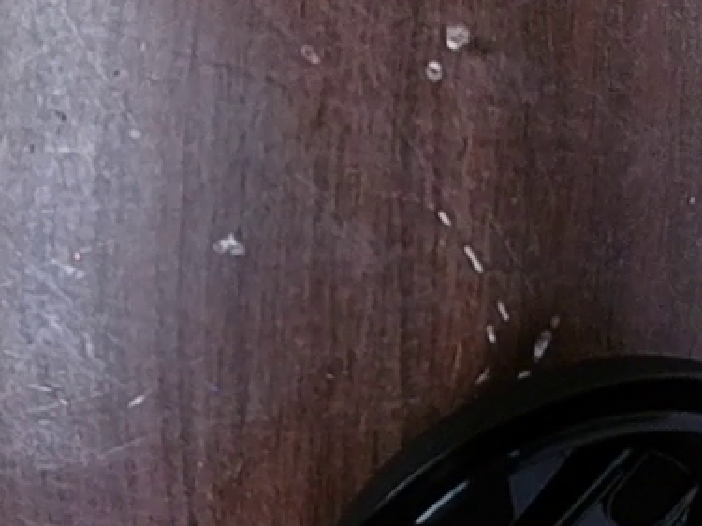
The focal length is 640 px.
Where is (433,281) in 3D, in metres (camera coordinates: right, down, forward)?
(0.012, 0.003, 0.093)

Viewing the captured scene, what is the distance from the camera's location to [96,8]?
0.08 m

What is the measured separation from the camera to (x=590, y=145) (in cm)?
9.2

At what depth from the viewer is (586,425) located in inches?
3.07

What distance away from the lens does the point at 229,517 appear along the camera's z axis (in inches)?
3.77

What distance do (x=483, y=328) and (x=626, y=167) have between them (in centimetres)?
3.4

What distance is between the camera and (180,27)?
8.6cm

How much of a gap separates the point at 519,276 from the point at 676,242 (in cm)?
2.9

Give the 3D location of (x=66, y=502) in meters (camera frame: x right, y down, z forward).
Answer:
(-0.048, 0.038, 0.093)

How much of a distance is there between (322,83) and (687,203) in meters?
0.06

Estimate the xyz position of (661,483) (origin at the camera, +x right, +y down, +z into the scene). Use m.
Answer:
(0.050, 0.035, 0.089)

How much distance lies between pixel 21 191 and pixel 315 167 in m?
0.04

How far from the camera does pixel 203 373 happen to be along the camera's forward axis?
0.303 feet

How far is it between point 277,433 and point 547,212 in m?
0.05

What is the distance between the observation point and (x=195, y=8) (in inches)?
3.36

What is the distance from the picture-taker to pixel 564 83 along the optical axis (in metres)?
0.09

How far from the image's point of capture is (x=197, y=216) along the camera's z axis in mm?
89

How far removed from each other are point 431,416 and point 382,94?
4.9 centimetres
